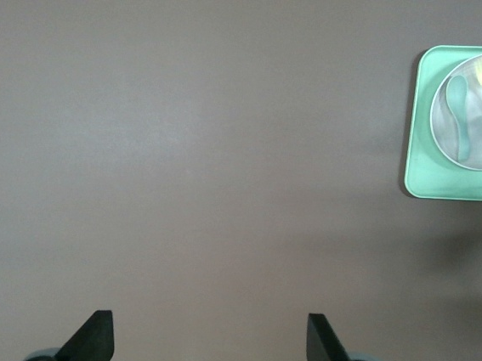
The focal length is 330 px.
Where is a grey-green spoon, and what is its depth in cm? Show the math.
Location: (458, 87)
Endpoints: (456, 76), (459, 161)
Span in the image = sqrt((459 - 456)^2 + (161 - 76)^2) = 85 px
Real span: about 15.1 cm
Distance = focal length * real span / span in the image = 330 * 15.1 / 85 = 58.6 cm
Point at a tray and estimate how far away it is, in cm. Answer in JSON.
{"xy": [433, 176], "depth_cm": 60.7}
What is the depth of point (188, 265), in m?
0.66
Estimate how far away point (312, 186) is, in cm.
62.2
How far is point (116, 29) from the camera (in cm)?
59.8
